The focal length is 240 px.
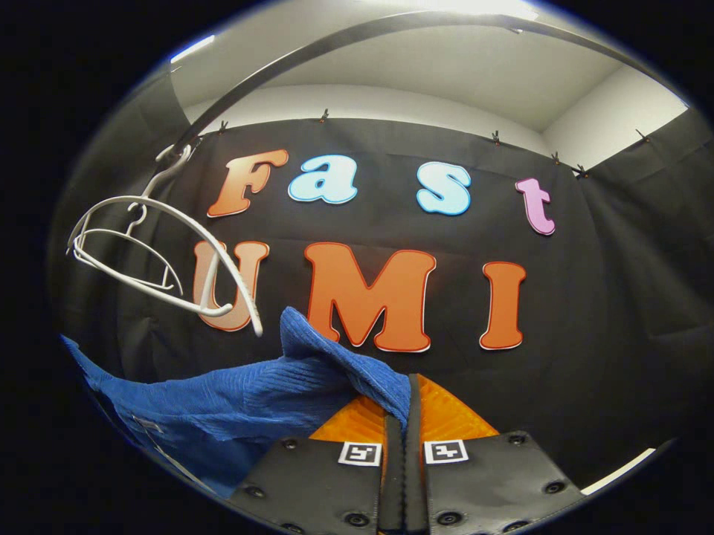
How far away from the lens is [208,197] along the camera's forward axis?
77.8cm

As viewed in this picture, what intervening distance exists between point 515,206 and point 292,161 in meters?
0.821

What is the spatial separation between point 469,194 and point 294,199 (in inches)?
22.62

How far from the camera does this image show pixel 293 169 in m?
0.775

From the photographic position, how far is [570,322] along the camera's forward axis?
567mm

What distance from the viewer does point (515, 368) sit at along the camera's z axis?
549 mm

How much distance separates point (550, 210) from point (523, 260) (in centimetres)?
30.9

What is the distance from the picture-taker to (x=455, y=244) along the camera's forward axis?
0.658 meters

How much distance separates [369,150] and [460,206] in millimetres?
400

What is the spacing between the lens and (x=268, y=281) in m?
0.681

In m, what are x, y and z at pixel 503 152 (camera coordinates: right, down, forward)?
(0.582, -0.561, 0.760)

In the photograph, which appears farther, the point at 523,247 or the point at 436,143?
the point at 436,143

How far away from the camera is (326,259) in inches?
26.69

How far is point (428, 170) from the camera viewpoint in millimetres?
731

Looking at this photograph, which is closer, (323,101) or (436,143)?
(436,143)

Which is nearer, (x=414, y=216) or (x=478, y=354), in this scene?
(x=478, y=354)

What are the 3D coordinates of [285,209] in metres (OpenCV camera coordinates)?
(-0.233, -0.207, 0.731)

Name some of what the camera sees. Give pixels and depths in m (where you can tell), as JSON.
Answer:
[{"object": "plain pale ceiling", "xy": [457, 67]}, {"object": "garment", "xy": [271, 401], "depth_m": 0.133}]
